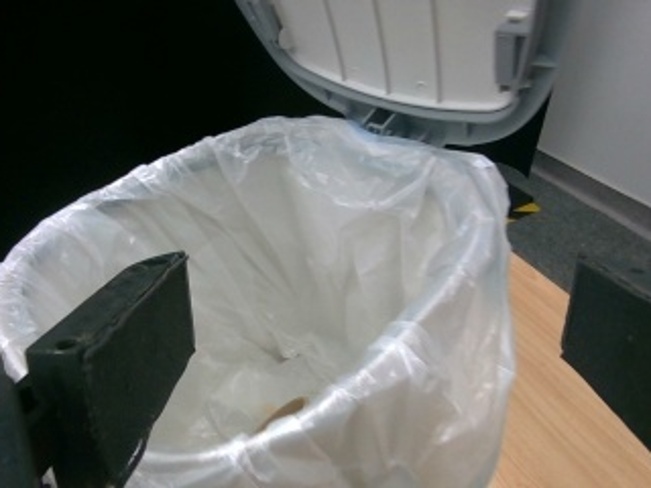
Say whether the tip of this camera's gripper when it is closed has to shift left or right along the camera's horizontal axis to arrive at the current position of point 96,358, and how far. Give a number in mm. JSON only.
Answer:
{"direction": "left", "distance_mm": 44}

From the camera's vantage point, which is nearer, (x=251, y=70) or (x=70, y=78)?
(x=70, y=78)

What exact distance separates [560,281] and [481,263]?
1.296 meters

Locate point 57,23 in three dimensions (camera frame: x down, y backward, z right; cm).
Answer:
(-45.7, -92.2, -55.2)

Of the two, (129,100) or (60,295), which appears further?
(129,100)

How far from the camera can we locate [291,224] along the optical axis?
0.318 meters

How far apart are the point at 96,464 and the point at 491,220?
17.1 centimetres

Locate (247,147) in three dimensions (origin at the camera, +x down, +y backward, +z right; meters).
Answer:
(-0.062, -0.286, -0.050)

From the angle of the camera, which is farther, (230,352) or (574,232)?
(574,232)

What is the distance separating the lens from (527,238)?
1.463 m

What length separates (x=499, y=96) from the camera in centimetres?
19.7

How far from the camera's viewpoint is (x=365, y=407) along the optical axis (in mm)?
137

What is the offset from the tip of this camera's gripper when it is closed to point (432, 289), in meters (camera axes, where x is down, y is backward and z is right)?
(0.011, -0.053, 0.028)

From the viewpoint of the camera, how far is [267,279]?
1.121ft

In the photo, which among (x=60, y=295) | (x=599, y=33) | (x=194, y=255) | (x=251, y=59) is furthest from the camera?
(x=599, y=33)

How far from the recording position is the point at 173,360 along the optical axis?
0.088 meters

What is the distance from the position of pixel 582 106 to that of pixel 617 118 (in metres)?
0.127

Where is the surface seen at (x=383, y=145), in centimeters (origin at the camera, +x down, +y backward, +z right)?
(-5.4, -24.0, 3.2)

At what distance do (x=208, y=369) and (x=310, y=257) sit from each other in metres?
0.116

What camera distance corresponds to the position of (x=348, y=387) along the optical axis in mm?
136

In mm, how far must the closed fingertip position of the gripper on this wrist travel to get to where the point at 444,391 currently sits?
68

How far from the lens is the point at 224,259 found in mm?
313

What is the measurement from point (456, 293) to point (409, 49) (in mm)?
124

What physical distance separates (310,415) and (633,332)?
88mm

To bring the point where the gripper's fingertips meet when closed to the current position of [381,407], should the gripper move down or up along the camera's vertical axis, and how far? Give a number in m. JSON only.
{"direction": "down", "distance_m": 0.046}

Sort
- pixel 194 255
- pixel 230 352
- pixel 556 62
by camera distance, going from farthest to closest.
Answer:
1. pixel 230 352
2. pixel 194 255
3. pixel 556 62

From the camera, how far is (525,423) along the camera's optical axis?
0.366 m
